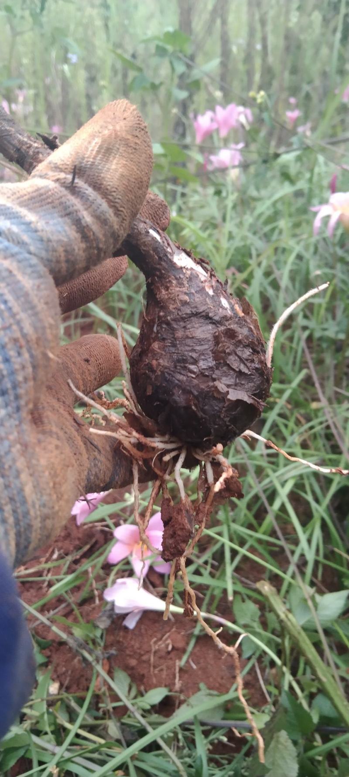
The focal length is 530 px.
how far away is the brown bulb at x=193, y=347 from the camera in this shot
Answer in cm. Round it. Depth: 16 cm.
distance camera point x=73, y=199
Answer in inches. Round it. 5 in.
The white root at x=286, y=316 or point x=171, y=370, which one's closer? It's point x=171, y=370.
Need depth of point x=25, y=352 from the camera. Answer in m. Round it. Around 0.12 m.
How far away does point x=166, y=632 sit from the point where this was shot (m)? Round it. 0.22 m or so.
